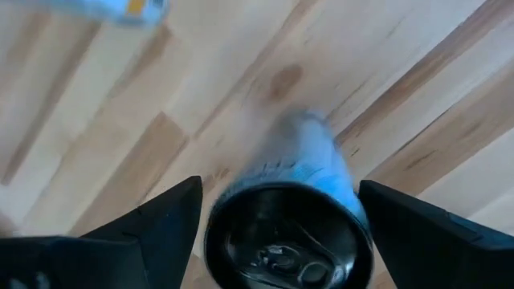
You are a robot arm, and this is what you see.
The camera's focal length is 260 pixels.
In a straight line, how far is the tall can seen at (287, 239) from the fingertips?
23 millimeters
